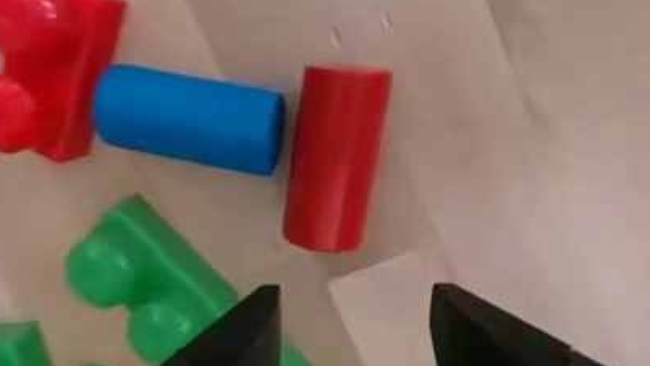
Q1. Please report the distance between the lens and pixel (395, 78). Measure in mm.
A1. 185 millimeters

Q2. What's the depth to pixel (298, 256) in mm?
A2. 207 millimeters

Q3. Which one is more in the foreground, the red cylinder at pixel (337, 157) or pixel (107, 327)?
A3. the red cylinder at pixel (337, 157)

Q4. Tell me how far it is between the blue cylinder at pixel (188, 117) and the red studded block at pixel (36, 63). Measure in mm.
A4. 54 millimeters

Q5. Find the real distance, not the image one, between the red cylinder at pixel (337, 157) and pixel (519, 102). Measure in mm.
A5. 65 millimeters

